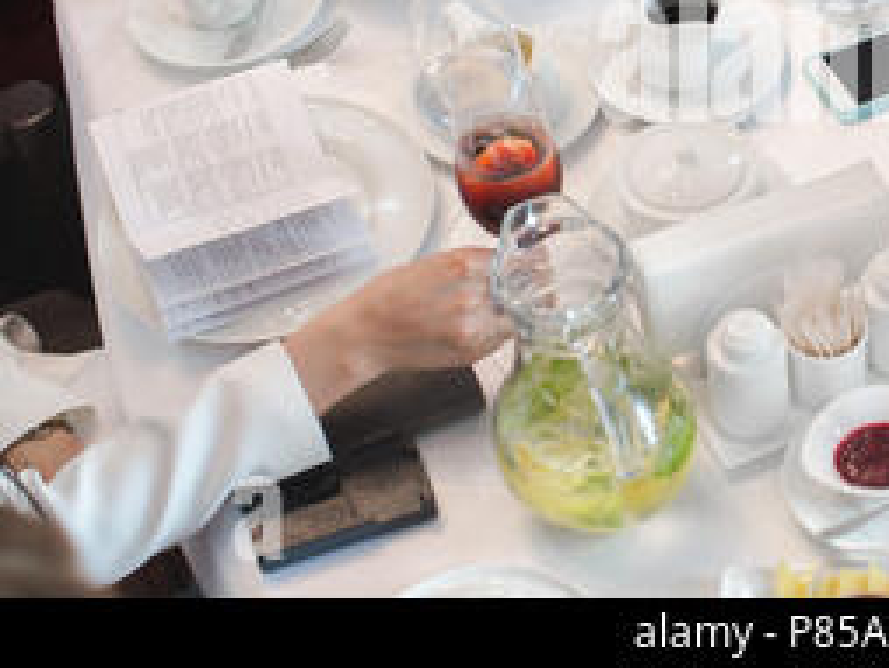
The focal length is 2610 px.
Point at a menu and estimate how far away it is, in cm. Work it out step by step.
Location: (229, 197)
Edge pixels: (127, 110), (320, 278)
Size in pixels = sqrt((320 - 127)^2 + (278 - 110)^2) = 256 px
Real size ≈ 17.6 cm
Distance = focal length * real size / size in pixels = 2610 * 17.6 / 256 = 179.4 cm
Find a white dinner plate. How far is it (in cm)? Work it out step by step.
Location: (372, 197)
Edge pixels: (138, 316), (428, 166)
Size in pixels = sqrt((428 - 138)^2 + (316 - 166)^2) = 326 px
Real size ≈ 23.8 cm
Distance = focal length * real size / size in pixels = 2610 * 23.8 / 326 = 190.5 cm
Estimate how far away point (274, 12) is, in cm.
205.6
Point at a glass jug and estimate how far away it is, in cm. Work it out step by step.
Location: (582, 375)
Edge pixels: (544, 197), (614, 529)
Size in pixels = sqrt((614 - 544)^2 + (529 - 197)^2) = 339 px
Real size ≈ 21.1 cm
Distance = focal length * real size / size in pixels = 2610 * 21.1 / 339 = 162.5 cm
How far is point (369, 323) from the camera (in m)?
1.71
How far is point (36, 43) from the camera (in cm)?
255.4
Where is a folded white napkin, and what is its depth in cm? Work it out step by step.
Location: (754, 253)
Edge pixels: (642, 306), (887, 190)
Size in pixels = sqrt((887 - 642)^2 + (306 - 190)^2) = 271 px
Real size ≈ 17.5 cm
Distance = focal length * real size / size in pixels = 2610 * 17.5 / 271 = 168.5 cm
